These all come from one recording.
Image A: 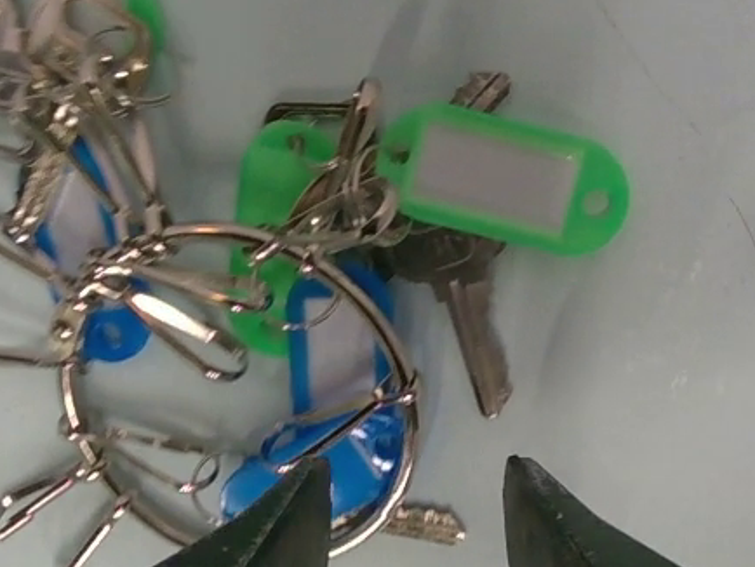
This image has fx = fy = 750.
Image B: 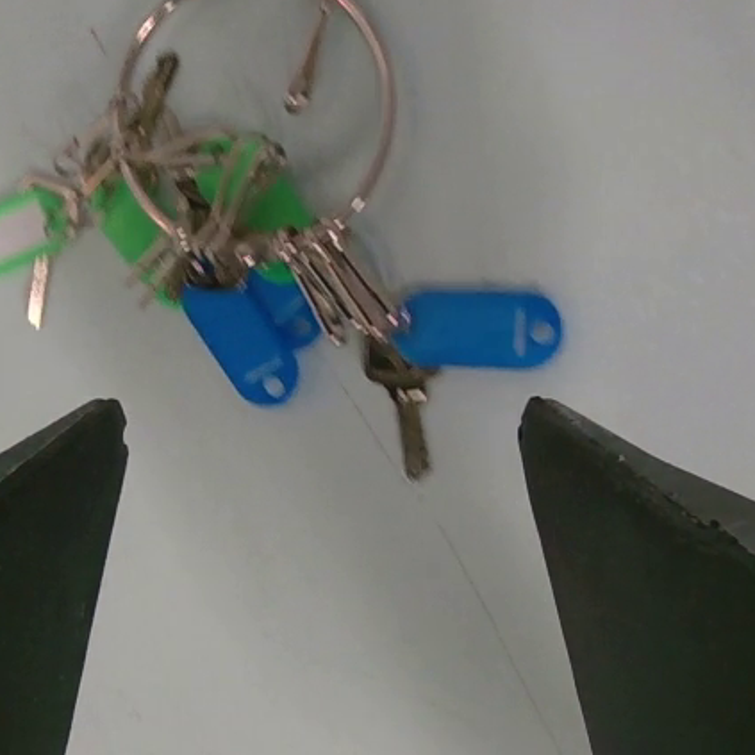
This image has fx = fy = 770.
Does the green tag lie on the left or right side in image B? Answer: left
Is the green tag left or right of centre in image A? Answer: right
